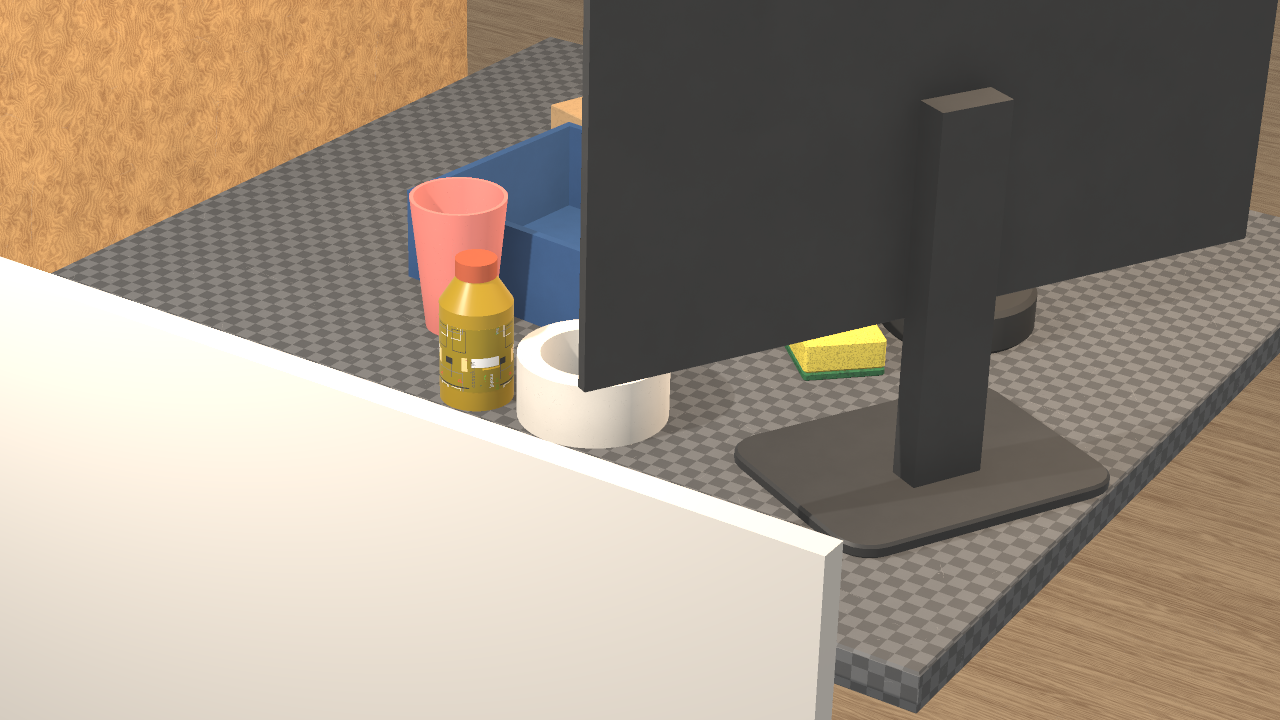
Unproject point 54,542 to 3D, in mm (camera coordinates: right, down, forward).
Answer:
(-392, 122, 1769)

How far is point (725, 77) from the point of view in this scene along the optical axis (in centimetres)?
160.0

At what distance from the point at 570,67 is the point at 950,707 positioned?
0.882m

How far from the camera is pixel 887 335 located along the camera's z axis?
2.015m

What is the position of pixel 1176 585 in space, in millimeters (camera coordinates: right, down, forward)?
(645, 271, 3177)

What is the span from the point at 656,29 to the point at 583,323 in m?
0.189

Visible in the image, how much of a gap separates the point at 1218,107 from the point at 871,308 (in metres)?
0.294

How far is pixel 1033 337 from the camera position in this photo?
2017mm

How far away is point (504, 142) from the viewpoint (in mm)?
2348

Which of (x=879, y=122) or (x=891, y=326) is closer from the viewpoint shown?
(x=879, y=122)

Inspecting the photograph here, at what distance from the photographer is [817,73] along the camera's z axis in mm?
1633

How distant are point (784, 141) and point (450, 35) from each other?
1.061m

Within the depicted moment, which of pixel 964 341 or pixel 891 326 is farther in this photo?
pixel 891 326

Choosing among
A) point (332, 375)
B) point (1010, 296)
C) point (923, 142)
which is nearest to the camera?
point (332, 375)

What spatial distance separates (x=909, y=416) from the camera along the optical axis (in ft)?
5.801

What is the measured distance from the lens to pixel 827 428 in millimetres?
1856

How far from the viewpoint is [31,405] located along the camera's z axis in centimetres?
172.9
